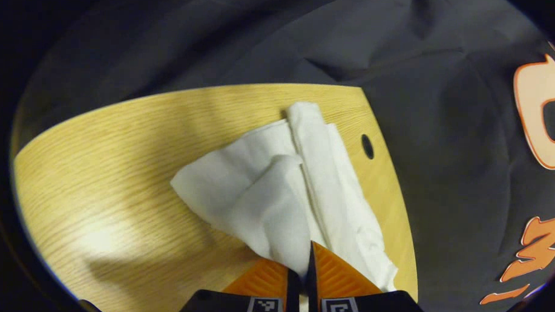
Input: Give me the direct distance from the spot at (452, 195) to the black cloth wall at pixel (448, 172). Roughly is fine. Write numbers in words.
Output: eight centimetres
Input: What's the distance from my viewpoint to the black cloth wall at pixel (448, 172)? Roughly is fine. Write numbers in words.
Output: thirty-four centimetres
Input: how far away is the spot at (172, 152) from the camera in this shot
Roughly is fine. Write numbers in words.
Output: twelve centimetres
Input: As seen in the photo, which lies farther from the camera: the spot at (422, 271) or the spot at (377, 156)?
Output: the spot at (422, 271)
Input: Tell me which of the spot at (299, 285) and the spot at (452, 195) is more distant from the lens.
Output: the spot at (452, 195)
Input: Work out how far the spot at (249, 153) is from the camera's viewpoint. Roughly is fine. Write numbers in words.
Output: fourteen centimetres
